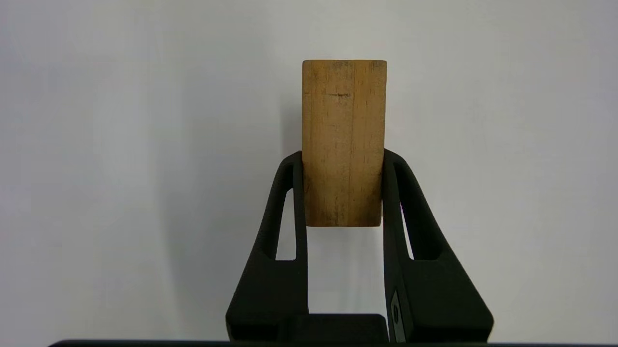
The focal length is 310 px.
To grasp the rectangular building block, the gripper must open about 3.2 cm.
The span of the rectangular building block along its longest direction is 6.6 cm.
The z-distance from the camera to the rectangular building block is 12.2 cm.
